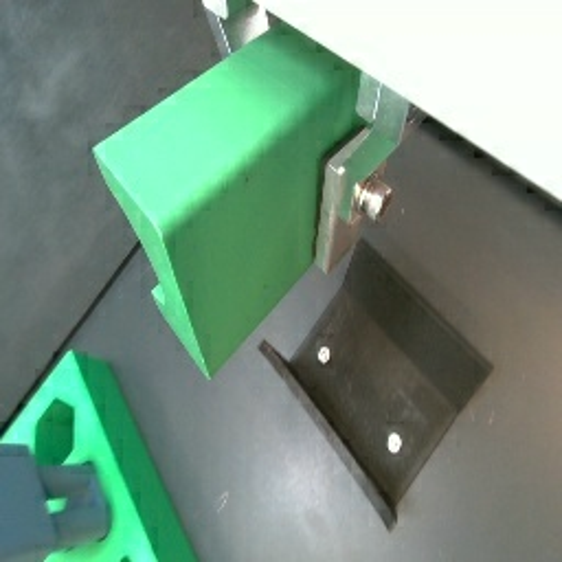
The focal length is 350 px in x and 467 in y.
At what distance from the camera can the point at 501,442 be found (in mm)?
251

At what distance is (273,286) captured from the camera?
13.8 cm

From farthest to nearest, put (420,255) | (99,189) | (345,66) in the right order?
1. (99,189)
2. (420,255)
3. (345,66)

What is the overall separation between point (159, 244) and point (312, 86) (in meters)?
0.059

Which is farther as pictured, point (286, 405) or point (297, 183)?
point (286, 405)

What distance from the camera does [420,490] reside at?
259mm

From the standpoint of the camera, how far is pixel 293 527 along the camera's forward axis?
11.02 inches

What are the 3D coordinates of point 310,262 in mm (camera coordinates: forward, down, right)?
(153, -7, 16)

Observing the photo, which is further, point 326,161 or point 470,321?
point 470,321

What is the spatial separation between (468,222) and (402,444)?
15.5 cm

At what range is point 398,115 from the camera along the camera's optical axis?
4.26 inches

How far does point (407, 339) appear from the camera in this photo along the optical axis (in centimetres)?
27.6

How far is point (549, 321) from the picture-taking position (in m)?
0.261

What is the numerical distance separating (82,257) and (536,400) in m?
0.442

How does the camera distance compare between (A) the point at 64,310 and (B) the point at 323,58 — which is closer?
(B) the point at 323,58

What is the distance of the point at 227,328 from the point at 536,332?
0.258m

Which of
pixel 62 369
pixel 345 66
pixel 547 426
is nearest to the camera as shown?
pixel 345 66

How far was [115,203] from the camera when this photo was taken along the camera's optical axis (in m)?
0.387

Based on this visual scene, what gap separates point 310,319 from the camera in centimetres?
32.1

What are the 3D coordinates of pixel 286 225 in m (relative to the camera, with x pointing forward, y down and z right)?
(0.123, -0.016, 0.004)

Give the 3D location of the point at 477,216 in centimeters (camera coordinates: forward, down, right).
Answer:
(29.8, -4.4, 17.7)

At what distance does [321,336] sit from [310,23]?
244 mm

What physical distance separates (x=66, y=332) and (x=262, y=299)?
1.169ft
